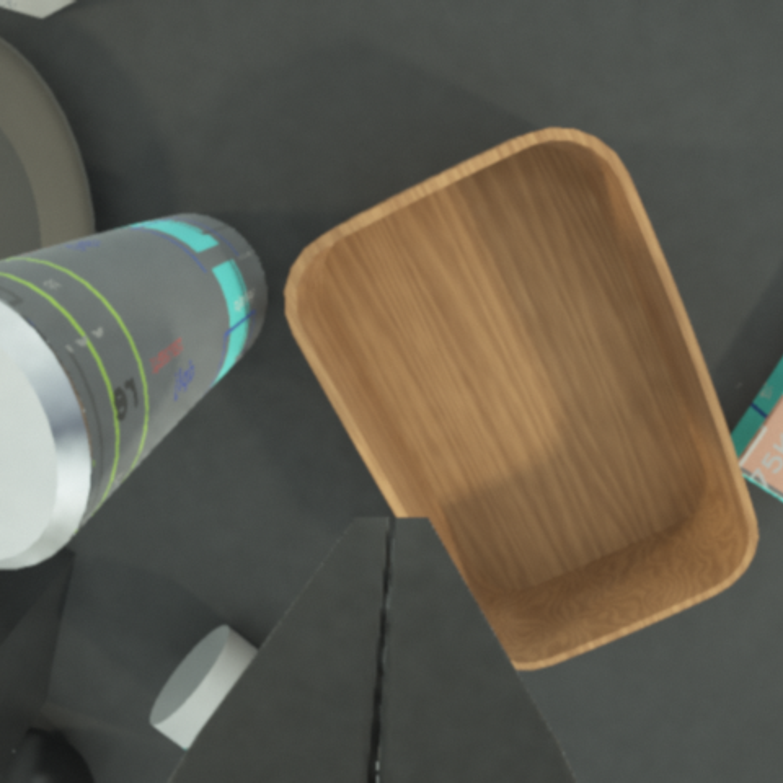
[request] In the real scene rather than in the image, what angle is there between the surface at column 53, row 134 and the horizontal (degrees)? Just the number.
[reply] 22
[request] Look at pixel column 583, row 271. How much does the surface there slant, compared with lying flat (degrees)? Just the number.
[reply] 0
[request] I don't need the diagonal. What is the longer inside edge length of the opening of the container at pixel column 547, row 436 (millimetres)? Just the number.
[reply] 143
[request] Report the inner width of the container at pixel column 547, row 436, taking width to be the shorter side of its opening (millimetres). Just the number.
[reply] 90
